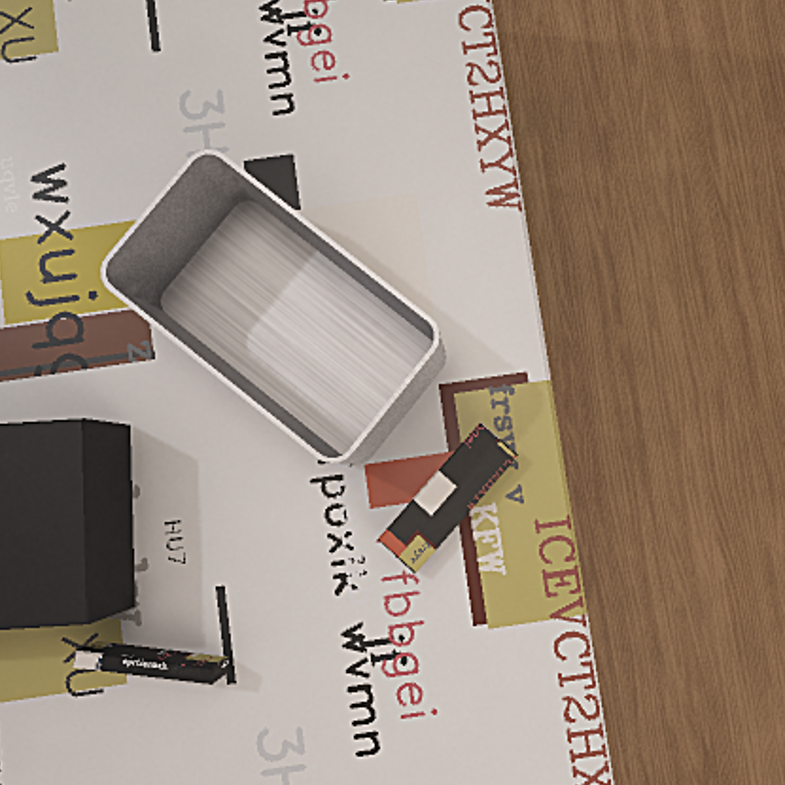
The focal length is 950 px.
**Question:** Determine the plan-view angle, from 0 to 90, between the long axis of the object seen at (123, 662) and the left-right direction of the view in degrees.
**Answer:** 7

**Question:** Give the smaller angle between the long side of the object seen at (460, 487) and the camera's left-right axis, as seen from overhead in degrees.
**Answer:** 48

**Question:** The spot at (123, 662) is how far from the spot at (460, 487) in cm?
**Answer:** 14.3

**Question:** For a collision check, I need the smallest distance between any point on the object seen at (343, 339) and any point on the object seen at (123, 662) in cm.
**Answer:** 9.0

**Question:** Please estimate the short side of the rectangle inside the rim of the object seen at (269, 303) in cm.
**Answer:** 5.9

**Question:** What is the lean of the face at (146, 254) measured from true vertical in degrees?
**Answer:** 0

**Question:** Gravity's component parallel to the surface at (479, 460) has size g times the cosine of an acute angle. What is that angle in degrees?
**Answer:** 90

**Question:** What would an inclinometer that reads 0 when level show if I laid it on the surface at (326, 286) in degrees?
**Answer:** 0

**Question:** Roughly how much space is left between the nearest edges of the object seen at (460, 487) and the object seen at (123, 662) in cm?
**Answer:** 7.6

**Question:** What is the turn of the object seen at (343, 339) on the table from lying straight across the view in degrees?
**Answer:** 39

